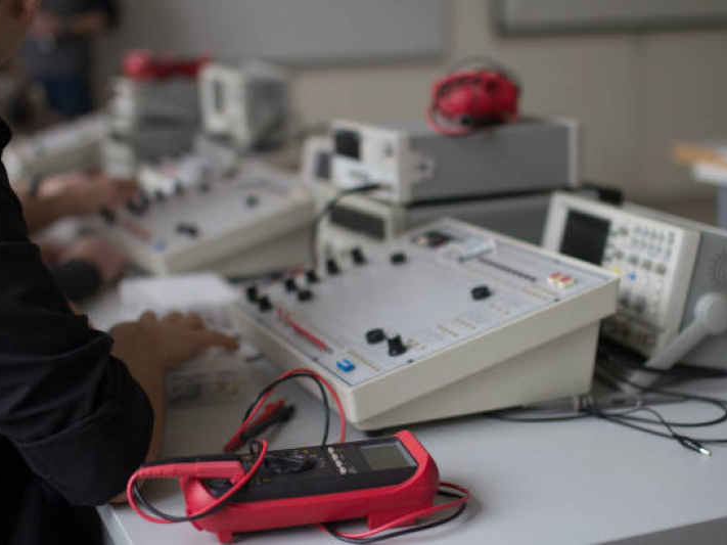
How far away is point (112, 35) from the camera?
4.71 meters

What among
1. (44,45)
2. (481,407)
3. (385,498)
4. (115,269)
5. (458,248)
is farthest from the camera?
(44,45)

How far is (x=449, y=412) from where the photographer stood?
3.49ft

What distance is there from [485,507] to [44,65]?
14.4 feet

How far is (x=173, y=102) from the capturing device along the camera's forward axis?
2.96m

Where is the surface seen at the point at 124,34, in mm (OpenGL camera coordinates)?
(-1423, 1417, -4734)

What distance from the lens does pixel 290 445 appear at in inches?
41.1

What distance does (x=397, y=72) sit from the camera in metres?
5.27

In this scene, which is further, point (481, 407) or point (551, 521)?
point (481, 407)

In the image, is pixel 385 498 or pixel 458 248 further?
pixel 458 248

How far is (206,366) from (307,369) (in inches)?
9.0

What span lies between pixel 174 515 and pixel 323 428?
0.88 feet

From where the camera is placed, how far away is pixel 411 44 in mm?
5231

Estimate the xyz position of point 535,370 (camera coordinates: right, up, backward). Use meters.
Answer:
(0.23, -0.13, -1.09)

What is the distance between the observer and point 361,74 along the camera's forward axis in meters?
5.20

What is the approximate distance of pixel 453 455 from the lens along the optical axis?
100 cm

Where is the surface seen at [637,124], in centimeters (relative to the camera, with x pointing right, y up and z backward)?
(205, 111, -600)

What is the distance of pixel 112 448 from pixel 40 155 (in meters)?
2.65

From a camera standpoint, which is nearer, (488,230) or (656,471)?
(656,471)

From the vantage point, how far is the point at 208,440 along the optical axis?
1.06 meters

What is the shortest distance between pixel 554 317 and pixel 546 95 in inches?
195

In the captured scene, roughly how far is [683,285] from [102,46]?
4324mm

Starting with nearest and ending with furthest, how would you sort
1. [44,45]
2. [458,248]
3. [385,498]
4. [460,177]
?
1. [385,498]
2. [458,248]
3. [460,177]
4. [44,45]
